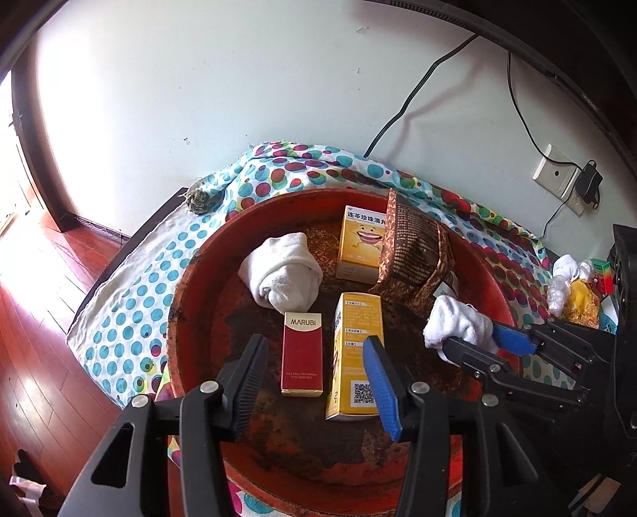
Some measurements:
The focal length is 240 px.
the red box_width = 3 cm.
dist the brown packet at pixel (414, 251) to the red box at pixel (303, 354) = 12 cm.
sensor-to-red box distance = 17 cm.
